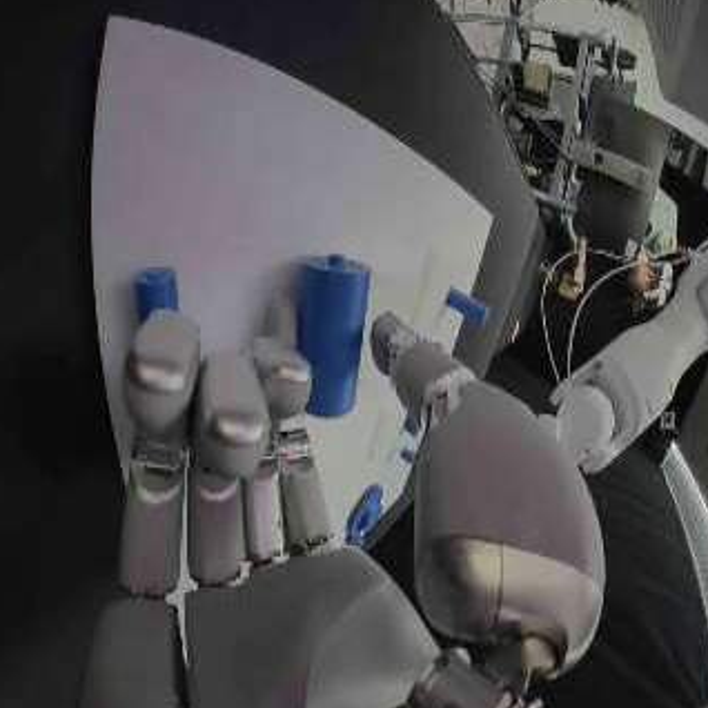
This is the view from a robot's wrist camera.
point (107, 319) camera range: 8.3 cm
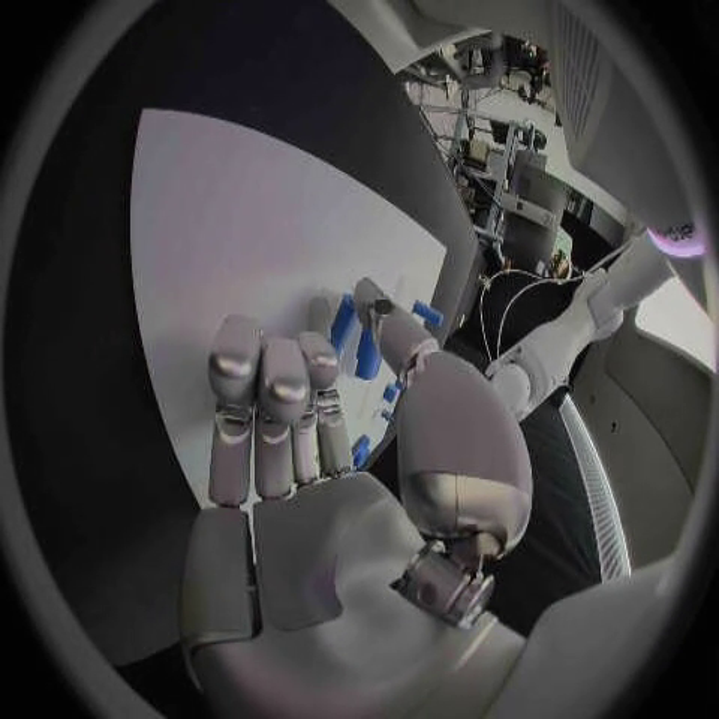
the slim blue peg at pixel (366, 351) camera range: 17.6 cm
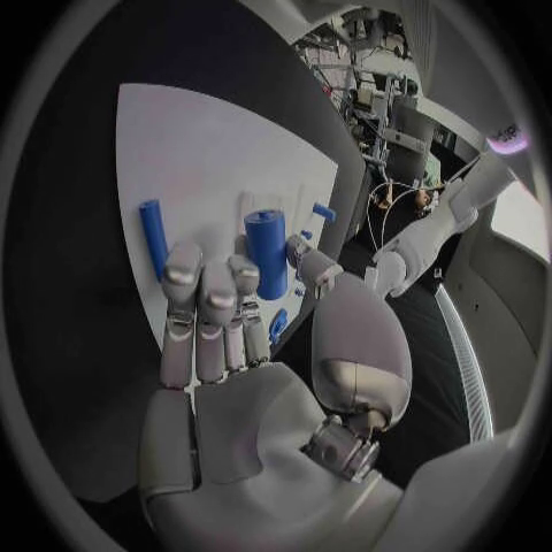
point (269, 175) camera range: 17.0 cm
